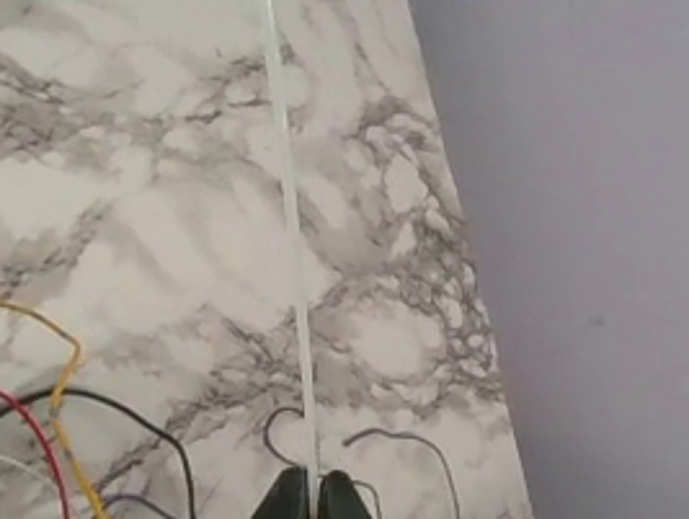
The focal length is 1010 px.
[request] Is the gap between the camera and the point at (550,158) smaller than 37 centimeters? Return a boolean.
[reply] false
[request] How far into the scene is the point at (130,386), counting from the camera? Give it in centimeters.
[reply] Maybe 45.4 centimeters.
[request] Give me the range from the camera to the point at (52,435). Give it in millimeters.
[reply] 411 millimeters.
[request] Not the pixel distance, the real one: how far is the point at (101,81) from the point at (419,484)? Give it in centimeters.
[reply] Just about 31.4 centimeters.
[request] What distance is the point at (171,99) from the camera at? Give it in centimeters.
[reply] 52.8 centimeters.
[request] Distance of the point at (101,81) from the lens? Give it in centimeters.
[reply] I'd say 48.9 centimeters.
